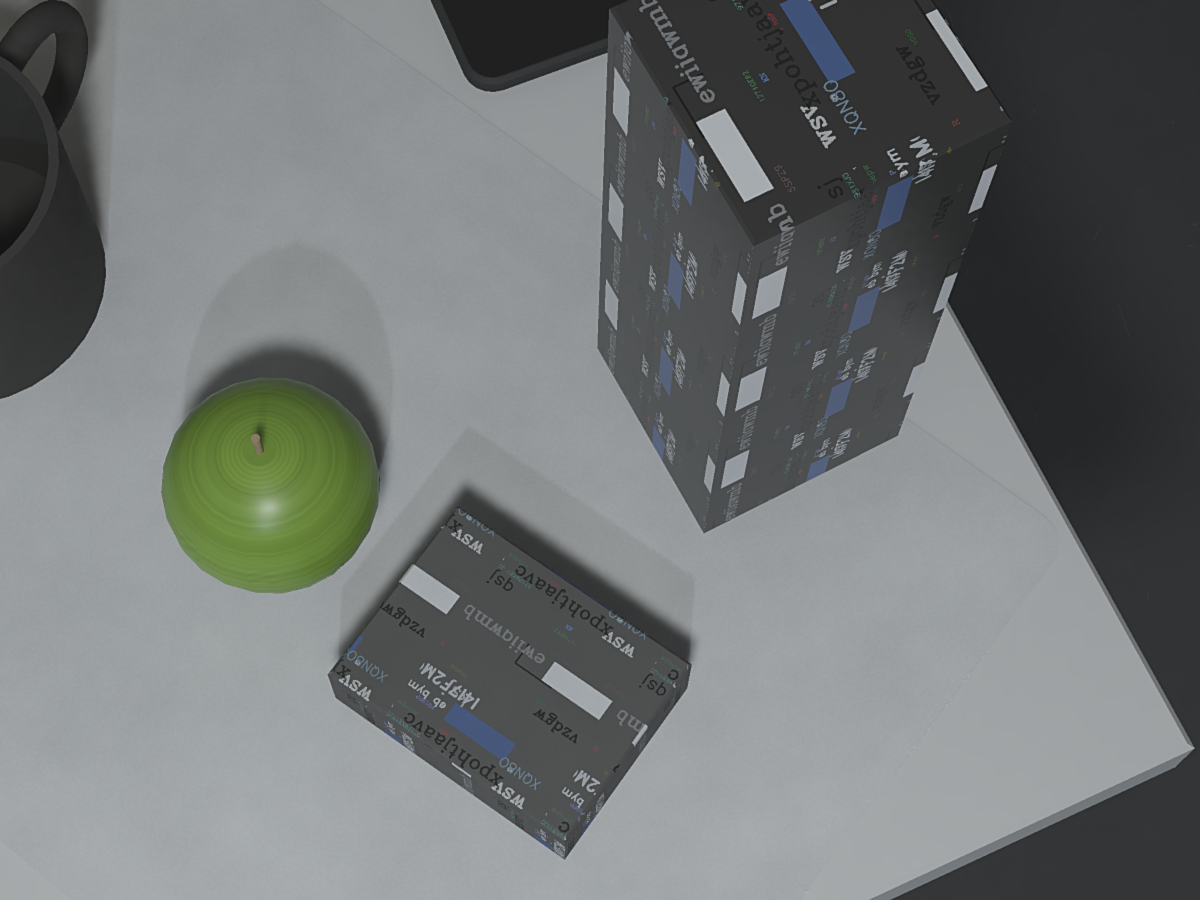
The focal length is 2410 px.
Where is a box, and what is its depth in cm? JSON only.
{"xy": [510, 681], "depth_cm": 70.5}
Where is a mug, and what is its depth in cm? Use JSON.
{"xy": [63, 224], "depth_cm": 71.9}
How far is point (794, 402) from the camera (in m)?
0.678
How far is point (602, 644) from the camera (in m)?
0.709
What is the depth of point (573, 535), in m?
0.751
